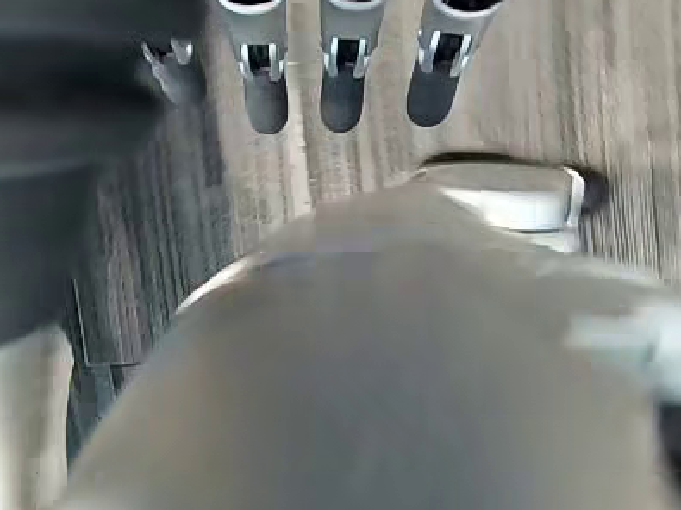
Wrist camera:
The estimated depth of the point at [168, 483] from the camera is 10 centimeters.
The distance between the camera and the point at [466, 454] comes out to 12 centimeters.
The photo places the point at [521, 140] at a depth of 52 centimeters.
The point at [599, 202] and the point at [423, 233] differ in depth, and the closer of them is the point at [423, 233].
The distance separating the point at [649, 57] and the point at [118, 176] is roughly 56 centimeters.
